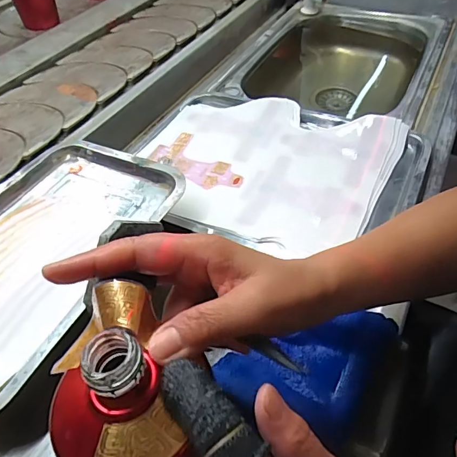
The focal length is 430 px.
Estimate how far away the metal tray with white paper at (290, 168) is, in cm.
57.7
